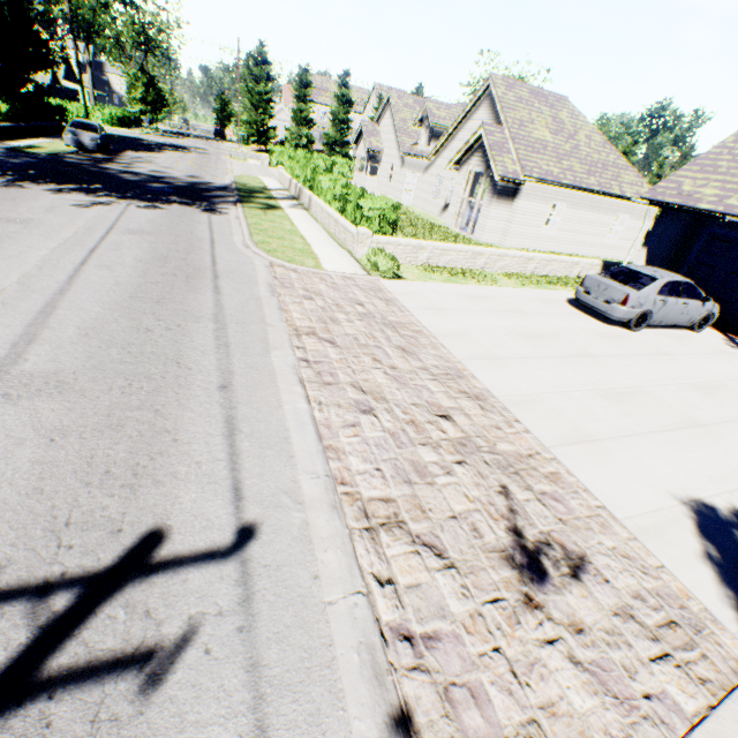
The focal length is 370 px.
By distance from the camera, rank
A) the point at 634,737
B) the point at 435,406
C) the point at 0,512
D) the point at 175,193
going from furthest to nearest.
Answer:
1. the point at 175,193
2. the point at 435,406
3. the point at 0,512
4. the point at 634,737

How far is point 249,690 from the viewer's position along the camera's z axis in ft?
8.19

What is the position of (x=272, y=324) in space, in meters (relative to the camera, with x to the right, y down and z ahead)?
(-1.88, -0.87, 7.22)

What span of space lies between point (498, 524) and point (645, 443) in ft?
11.9

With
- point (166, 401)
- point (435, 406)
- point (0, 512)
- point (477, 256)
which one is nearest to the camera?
point (0, 512)

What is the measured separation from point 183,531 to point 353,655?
181 centimetres

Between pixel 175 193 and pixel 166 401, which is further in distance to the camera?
pixel 175 193

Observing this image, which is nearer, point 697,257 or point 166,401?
point 166,401

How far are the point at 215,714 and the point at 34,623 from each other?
4.80ft

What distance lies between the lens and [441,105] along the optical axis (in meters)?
26.5

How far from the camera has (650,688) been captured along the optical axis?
2.90m

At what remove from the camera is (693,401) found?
7.56m

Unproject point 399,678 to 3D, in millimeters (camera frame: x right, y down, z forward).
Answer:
(222, 2252, 2684)

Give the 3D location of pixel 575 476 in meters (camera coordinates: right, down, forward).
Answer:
(2.78, 1.45, 4.95)

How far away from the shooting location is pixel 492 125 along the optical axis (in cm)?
1892

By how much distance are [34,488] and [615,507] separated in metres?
6.34

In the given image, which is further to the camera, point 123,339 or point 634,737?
point 123,339

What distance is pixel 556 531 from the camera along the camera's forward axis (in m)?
4.08

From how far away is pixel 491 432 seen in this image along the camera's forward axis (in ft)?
17.8

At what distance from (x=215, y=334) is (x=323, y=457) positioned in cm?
342

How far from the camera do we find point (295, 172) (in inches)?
899

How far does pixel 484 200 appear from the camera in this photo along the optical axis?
19.7 metres

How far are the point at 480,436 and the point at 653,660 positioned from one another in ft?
9.08
